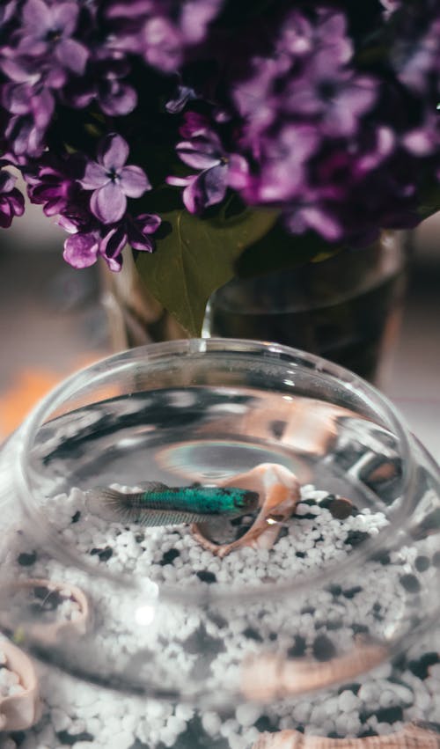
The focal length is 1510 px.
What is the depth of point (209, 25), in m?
0.35
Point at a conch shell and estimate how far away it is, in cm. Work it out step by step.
Pixel: (304, 672)
Edge pixels: (241, 685), (387, 655)
Size in the image = √((387 − 241)² + (685 − 655)²) = 149 px
Physical size ≈ 4.1 cm
Depth = focal length × physical size / size in the image = 1510 × 4.1 / 149 = 41.6 cm
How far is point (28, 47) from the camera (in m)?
0.37
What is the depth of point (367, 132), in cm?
35.7
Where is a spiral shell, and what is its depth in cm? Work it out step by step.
Pixel: (269, 506)
Edge pixels: (215, 554), (291, 472)
Size in the image = √((291 − 215)² + (554 − 472)²) = 112 px
Physical size ≈ 3.5 cm
Depth = focal length × physical size / size in the image = 1510 × 3.5 / 112 = 47.2 cm
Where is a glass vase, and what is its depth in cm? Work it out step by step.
Pixel: (322, 305)
Edge pixels: (206, 319), (403, 295)
Size in the image = √((403 − 206)² + (319 − 295)²) = 198 px
Physical size ≈ 7.2 cm
Depth = focal length × physical size / size in the image = 1510 × 7.2 / 198 = 54.9 cm
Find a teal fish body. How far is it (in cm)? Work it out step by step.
Pixel: (171, 504)
Edge pixels: (88, 504), (257, 503)
Size in the image = √((257 − 88)² + (504 − 503)²) = 169 px
Physical size ≈ 5.2 cm
Depth = focal length × physical size / size in the image = 1510 × 5.2 / 169 = 46.5 cm
